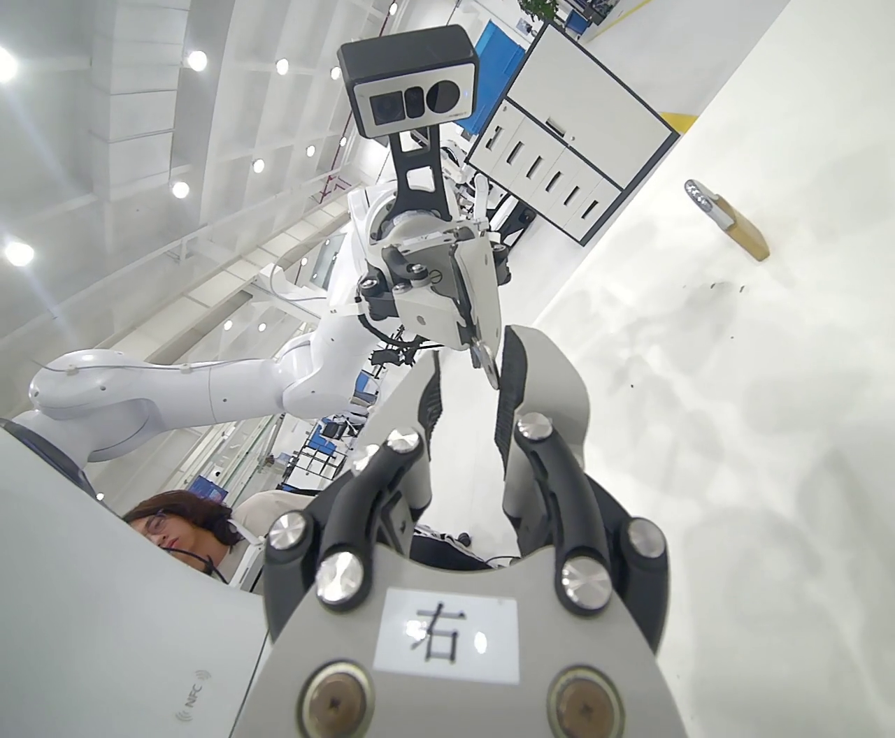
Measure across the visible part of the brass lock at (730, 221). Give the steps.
Actual span ≈ 6.9 cm
Endpoints: (686, 181), (768, 255)
Span in pixels = √((768 - 686)² + (255 - 181)²) = 110 px
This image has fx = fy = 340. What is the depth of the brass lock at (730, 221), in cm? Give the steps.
Depth = focal length · actual span / span in pixels = 340 · 6.9 / 110 = 21.3 cm
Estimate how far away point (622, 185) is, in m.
1.883
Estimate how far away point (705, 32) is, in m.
1.807
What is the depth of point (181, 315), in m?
4.170
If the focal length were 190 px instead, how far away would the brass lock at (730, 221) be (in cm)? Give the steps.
Depth = focal length · actual span / span in pixels = 190 · 6.9 / 110 = 11.9 cm
